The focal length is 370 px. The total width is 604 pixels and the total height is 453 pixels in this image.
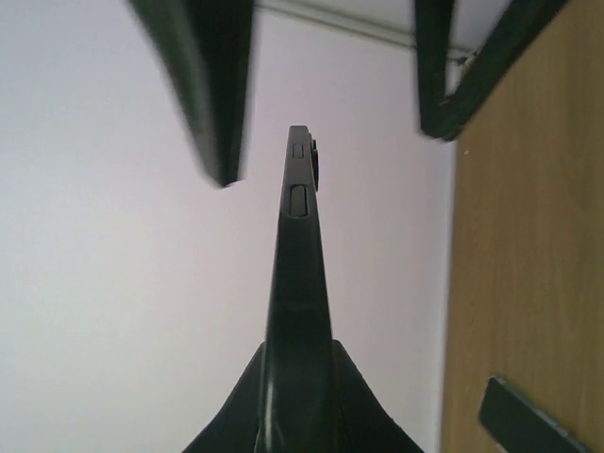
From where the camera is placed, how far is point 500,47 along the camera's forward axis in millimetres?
121

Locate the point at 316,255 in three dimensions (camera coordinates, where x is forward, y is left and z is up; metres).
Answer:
(0.077, -0.003, -0.005)

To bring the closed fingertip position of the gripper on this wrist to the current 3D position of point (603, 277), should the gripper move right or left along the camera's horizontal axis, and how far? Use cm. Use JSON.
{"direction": "right", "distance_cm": 31.2}

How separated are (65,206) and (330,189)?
41.3 centimetres

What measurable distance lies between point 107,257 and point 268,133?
320 millimetres

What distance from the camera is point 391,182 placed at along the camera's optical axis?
2.190 ft

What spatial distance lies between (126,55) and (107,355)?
0.468 m

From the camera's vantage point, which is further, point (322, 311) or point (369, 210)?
point (369, 210)

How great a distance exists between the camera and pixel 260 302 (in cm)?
58.5

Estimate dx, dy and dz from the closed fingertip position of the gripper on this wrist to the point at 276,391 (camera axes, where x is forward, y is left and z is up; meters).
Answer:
(-0.042, 0.004, 0.011)

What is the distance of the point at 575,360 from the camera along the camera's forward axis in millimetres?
393

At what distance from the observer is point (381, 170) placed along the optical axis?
667mm

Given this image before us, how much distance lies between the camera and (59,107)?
560 millimetres

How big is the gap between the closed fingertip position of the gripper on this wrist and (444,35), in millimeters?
130

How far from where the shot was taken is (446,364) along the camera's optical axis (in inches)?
23.63

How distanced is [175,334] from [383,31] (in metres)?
0.647

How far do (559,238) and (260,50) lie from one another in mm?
543

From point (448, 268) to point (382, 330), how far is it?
0.518 ft

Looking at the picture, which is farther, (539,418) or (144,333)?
(144,333)

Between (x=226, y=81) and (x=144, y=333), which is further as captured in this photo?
(x=144, y=333)

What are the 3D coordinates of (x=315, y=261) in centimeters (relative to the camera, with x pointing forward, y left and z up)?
(7.6, -0.3, -0.6)

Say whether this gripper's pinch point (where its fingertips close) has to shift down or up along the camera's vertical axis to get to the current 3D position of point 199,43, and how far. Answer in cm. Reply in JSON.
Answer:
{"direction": "up", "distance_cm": 6.9}

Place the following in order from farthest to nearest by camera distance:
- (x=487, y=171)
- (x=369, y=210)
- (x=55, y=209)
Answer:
(x=369, y=210) → (x=487, y=171) → (x=55, y=209)

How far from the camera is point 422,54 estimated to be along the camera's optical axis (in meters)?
0.144

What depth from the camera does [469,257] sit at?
0.589 meters

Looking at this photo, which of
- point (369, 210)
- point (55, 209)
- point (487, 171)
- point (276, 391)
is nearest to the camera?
point (276, 391)

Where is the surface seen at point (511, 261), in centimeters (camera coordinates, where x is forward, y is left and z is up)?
(50.0, -28.8, -4.3)
